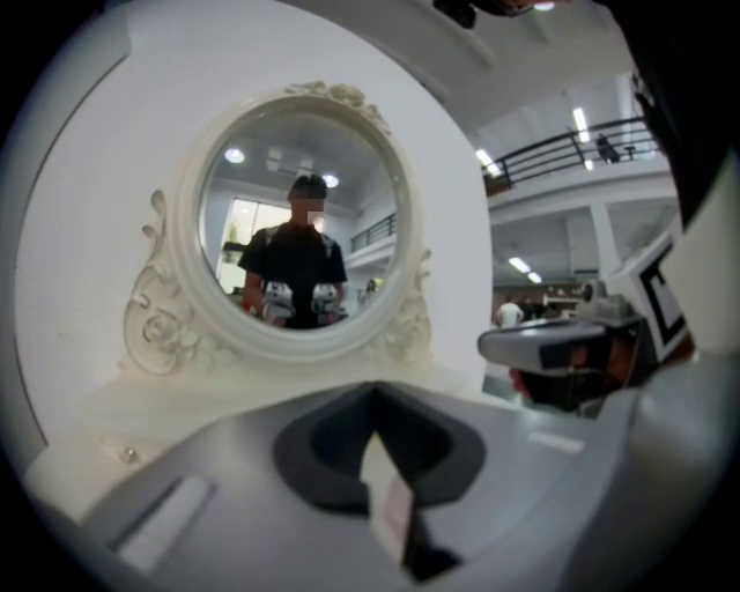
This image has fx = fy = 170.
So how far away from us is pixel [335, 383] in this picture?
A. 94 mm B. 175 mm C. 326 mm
C. 326 mm
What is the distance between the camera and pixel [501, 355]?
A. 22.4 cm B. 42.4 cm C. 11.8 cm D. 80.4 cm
C. 11.8 cm
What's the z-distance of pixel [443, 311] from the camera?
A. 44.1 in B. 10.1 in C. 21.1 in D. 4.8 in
C. 21.1 in
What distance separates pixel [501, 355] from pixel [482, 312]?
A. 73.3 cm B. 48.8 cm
A. 73.3 cm
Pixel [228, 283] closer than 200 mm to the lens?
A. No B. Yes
A. No
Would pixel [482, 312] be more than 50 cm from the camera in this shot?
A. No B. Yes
B. Yes
